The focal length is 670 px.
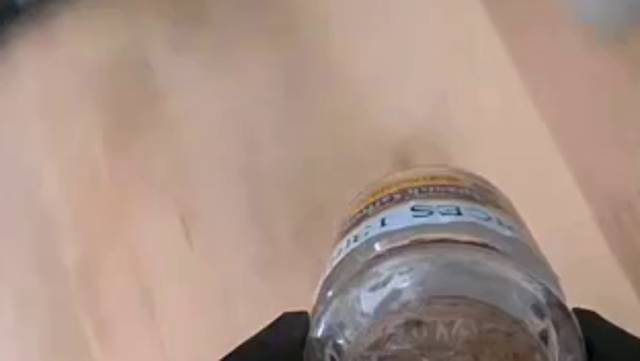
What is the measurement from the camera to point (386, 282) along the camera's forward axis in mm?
83

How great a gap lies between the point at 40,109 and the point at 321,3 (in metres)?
0.201

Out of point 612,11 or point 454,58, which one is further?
point 454,58

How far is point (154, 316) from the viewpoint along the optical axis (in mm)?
376

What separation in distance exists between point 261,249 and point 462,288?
11.30 inches

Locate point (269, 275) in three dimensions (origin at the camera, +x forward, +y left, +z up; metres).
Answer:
(0.355, 0.026, -0.051)

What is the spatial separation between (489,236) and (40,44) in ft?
1.446

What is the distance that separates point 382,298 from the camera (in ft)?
0.267

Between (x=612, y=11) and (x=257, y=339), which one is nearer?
(x=257, y=339)

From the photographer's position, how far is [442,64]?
34.8cm

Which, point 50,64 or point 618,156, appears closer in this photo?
point 618,156

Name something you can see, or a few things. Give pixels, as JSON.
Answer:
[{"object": "round clear jar", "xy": [442, 349]}]

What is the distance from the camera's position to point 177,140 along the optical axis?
1.315 feet

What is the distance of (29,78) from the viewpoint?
1.512 feet

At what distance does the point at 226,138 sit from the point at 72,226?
114mm

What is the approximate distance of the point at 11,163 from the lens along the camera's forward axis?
449mm

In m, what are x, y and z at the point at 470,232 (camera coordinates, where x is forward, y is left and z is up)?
(0.090, -0.021, -0.007)

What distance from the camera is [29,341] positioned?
1.334 feet
